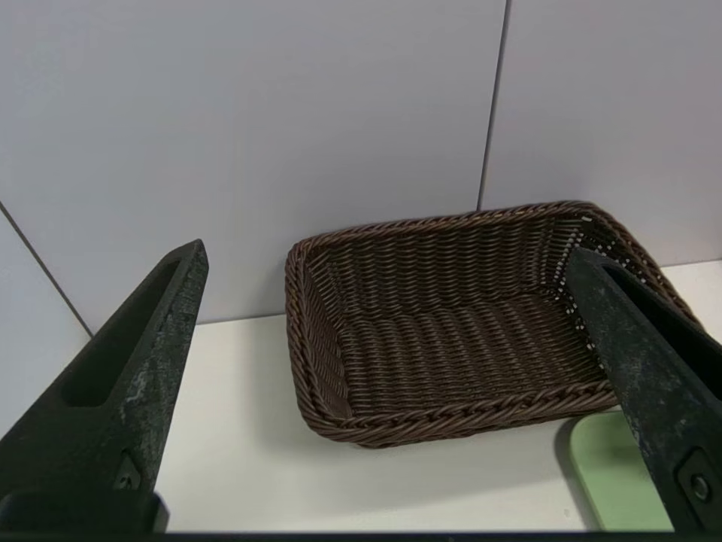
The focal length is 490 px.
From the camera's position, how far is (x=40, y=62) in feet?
1.043

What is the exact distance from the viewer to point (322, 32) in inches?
13.08

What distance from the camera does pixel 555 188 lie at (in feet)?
1.477

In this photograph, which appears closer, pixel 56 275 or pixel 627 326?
pixel 627 326

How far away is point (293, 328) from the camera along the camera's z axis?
0.368 meters

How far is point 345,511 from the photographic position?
372mm

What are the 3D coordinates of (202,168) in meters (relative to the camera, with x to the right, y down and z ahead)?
(-0.129, -0.083, 0.390)

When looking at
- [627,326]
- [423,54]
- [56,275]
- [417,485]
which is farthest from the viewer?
[56,275]

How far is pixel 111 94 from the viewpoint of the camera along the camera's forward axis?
339mm

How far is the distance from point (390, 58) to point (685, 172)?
12.00 inches

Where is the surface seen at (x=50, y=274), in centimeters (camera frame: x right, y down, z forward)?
(-29.4, 0.3, 44.6)

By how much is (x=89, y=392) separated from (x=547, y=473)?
0.389 m

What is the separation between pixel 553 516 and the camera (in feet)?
1.188

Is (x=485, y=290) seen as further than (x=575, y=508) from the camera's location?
Yes

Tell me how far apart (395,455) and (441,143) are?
0.259 meters

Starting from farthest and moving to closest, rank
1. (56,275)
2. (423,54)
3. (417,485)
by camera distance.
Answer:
1. (56,275)
2. (417,485)
3. (423,54)

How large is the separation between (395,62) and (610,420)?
1.084 feet

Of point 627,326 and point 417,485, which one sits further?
point 417,485

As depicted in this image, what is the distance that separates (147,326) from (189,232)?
1.193 ft

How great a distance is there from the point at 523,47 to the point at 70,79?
32.5 centimetres

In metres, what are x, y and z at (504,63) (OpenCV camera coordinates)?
(0.107, -0.155, 0.363)

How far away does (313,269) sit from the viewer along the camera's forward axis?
1.430 ft

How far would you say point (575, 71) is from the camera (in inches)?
14.76
